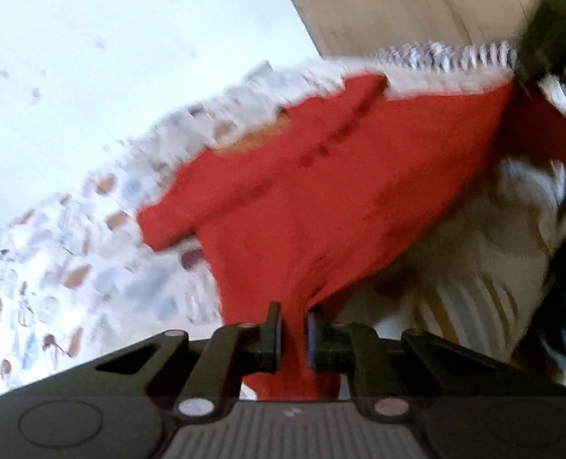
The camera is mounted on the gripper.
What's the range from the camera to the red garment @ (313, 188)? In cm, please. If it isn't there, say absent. Roughly 34.5 cm.
